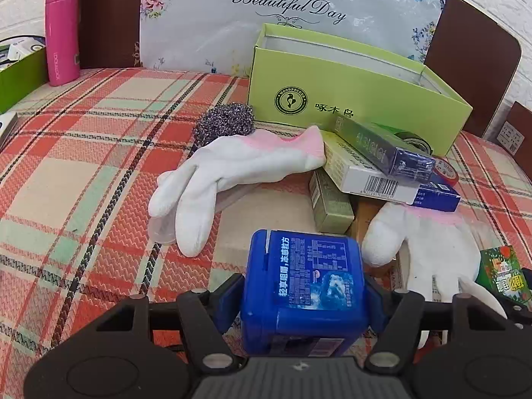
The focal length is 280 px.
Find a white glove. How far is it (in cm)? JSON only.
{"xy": [258, 157], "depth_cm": 21.1}
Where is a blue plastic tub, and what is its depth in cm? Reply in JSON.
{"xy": [303, 296], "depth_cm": 11.8}
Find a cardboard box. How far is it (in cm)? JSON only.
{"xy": [332, 212], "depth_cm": 21.0}
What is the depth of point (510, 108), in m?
0.48
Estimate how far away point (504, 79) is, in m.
0.41
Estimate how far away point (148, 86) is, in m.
0.33
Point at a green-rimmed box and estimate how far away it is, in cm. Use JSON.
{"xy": [307, 76], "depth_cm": 27.6}
